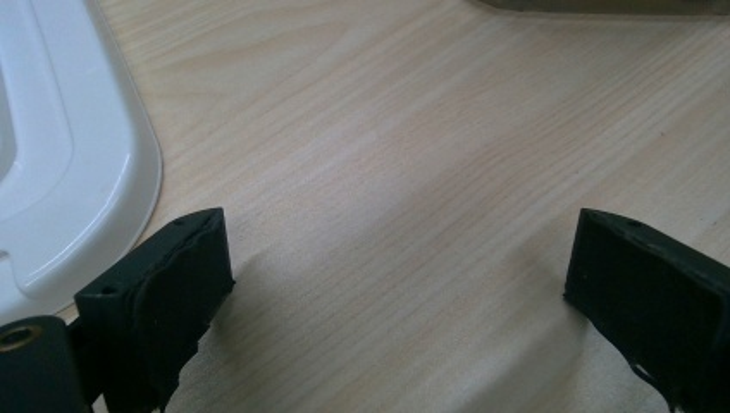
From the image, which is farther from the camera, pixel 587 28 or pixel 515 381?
pixel 587 28

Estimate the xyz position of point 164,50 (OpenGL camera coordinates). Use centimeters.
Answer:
(-7.7, 6.0, -14.2)

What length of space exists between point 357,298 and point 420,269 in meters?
0.02

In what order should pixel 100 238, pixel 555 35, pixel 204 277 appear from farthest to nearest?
pixel 555 35, pixel 100 238, pixel 204 277

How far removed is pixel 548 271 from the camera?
0.10 m

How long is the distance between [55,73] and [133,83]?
0.02 metres

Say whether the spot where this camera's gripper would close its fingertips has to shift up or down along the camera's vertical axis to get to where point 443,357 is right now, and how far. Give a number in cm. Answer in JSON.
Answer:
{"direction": "down", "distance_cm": 3.0}

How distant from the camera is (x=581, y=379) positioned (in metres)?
0.09

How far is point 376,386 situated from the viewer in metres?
0.09

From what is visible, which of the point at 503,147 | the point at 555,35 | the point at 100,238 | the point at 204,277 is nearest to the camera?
the point at 204,277

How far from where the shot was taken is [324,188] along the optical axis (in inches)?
4.52

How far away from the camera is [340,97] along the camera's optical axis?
130 millimetres

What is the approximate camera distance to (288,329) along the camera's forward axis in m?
0.10

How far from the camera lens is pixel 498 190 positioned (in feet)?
0.37

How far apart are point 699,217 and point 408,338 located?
0.09 meters

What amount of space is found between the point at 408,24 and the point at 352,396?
13.1cm

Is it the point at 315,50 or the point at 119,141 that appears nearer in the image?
the point at 119,141

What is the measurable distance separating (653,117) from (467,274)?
0.286 ft

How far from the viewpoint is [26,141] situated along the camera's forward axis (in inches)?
4.56

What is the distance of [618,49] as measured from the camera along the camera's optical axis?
139 millimetres

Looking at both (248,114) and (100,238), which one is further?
(248,114)

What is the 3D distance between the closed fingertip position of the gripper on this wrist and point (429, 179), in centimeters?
1.9

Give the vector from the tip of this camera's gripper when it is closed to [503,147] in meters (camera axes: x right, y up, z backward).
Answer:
(0.035, 0.027, -0.007)

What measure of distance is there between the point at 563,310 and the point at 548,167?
0.04 meters

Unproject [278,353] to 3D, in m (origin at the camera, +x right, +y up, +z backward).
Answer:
(-0.022, -0.037, -0.094)

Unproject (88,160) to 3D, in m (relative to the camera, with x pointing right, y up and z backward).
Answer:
(-0.079, 0.013, -0.106)

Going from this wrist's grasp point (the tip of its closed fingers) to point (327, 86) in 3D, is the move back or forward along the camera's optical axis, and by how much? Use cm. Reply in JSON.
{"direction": "forward", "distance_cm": 1.9}
